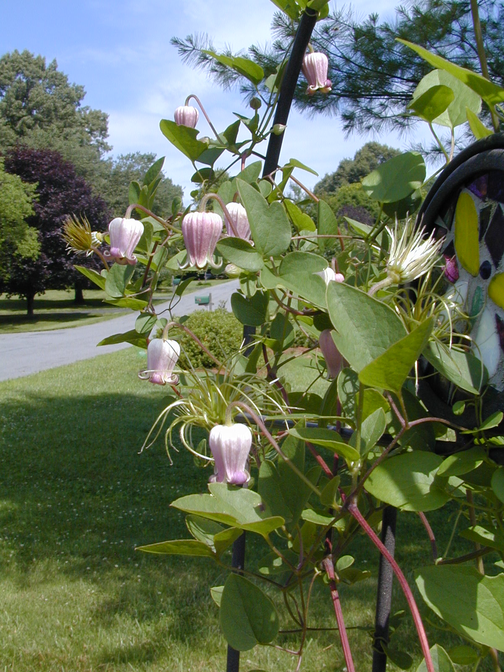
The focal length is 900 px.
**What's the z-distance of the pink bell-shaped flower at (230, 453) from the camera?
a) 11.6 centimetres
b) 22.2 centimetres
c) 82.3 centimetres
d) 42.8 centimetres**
d)

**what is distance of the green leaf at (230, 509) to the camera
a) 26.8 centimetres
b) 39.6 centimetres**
b)

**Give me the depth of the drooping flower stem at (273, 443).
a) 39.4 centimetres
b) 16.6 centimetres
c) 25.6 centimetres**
a)

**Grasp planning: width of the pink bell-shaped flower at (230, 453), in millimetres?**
18 millimetres

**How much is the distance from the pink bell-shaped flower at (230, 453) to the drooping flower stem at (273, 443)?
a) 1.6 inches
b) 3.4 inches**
a)

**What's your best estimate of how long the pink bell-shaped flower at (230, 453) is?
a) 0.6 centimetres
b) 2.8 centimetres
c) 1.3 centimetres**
b)

